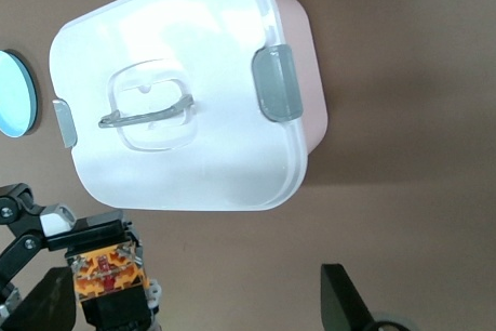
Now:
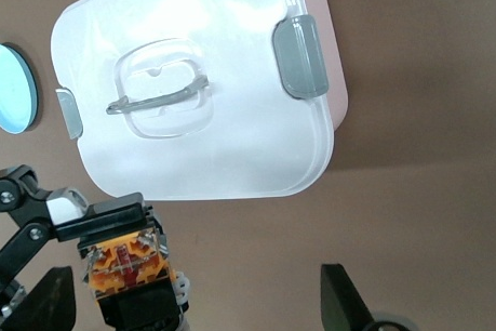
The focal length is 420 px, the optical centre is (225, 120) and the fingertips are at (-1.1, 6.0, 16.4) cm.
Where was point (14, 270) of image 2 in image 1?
[10, 274]
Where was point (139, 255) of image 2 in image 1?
[117, 265]
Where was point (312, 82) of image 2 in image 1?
[287, 107]
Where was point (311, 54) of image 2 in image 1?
[287, 81]
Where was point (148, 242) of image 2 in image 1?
[125, 254]
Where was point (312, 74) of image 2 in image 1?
[287, 99]
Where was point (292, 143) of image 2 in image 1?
[269, 161]
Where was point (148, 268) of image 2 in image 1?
[125, 276]
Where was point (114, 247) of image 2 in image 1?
[95, 257]
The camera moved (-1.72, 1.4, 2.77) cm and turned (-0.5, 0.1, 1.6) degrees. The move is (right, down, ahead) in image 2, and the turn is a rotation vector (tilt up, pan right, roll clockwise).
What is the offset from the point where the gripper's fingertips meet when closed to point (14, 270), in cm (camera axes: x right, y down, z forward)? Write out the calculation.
Same point in image 1: (10, 274)
Lens distortion: small
Without the rotation = (10, 274) rotated by (0.5, -0.1, -1.6) degrees = (14, 276)
Disparity in y = 276 - 270 = 6 px, too small to triangulate
Estimated depth ≈ 17.1 cm
Right of the camera = (x - centre x) · depth / focal length = (14 - 225) · 17.1 / 420 = -8.6 cm
Down from the camera = (y - centre y) · depth / focal length = (270 - 120) · 17.1 / 420 = 6.1 cm
From the fingertips = (right, down, depth) - fingertips = (-8.6, 6.1, 17.1) - (-1.1, 6.0, 16.4) = (-7.5, 0.1, 0.7) cm
Would the fingertips close on that exact spot? no
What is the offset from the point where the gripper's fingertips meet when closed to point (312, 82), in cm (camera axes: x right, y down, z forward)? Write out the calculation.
Same point in image 1: (287, 107)
Lens distortion: small
Without the rotation = (287, 107) rotated by (0.5, -0.1, -1.6) degrees = (286, 102)
Disparity in x = 286 - 312 = -26 px
Pixels from centre = 286 - 225 = 61 px
Depth = (focal length · move right - pixels from centre · move ahead) / disparity = (420 · (-1.72) - 61 · 2.77) / (-26) = (-722.4 - 168.97) / (-26) = -891.37 / (-26) = 34.3 cm
Right of the camera = (x - centre x) · depth / focal length = (312 - 225) · 34.3 / 420 = 7.1 cm
Down from the camera = (y - centre y) · depth / focal length = (82 - 120) · 34.3 / 420 = -3.1 cm
From the fingertips = (right, down, depth) - fingertips = (7.1, -3.1, 34.3) - (-1.1, 6.0, 16.4) = (8.2, -9.1, 17.9) cm
Would the fingertips close on that exact spot? no
